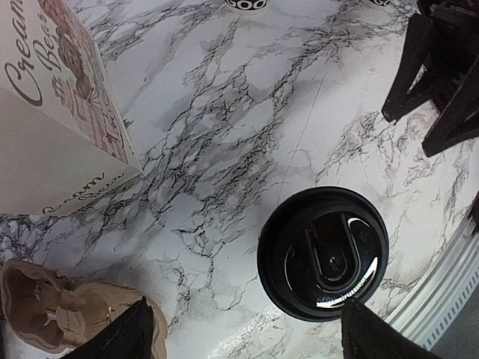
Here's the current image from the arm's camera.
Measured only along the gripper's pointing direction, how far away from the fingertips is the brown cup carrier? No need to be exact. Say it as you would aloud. Six centimetres
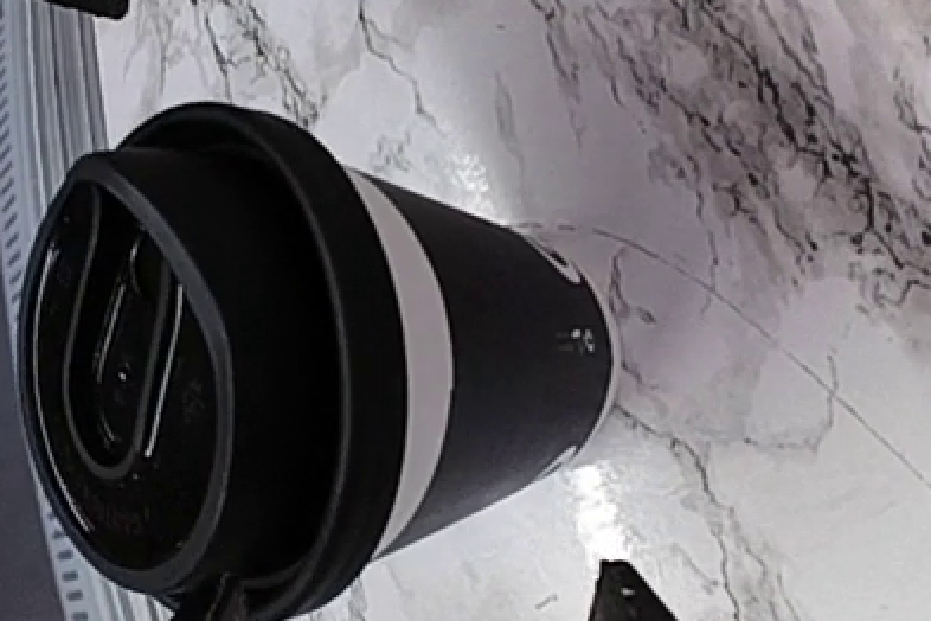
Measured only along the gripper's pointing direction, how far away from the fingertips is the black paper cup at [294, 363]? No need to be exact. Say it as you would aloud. Two centimetres
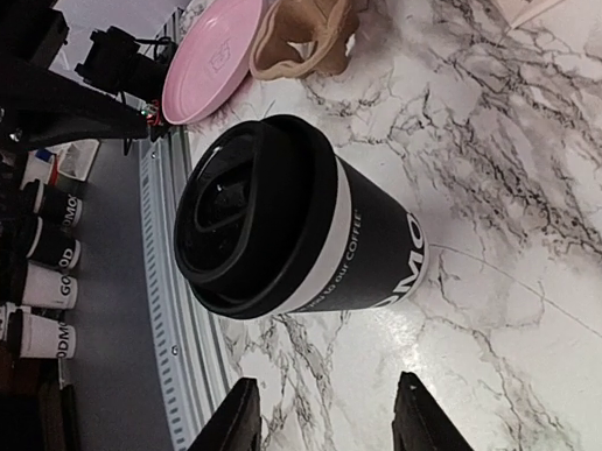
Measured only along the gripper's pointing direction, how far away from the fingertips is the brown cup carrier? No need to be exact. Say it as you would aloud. Thirty-two centimetres
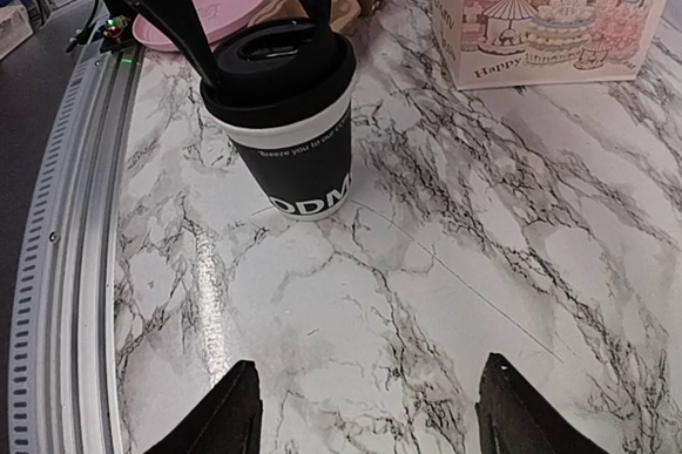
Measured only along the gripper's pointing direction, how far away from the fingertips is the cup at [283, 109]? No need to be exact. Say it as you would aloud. Twelve centimetres
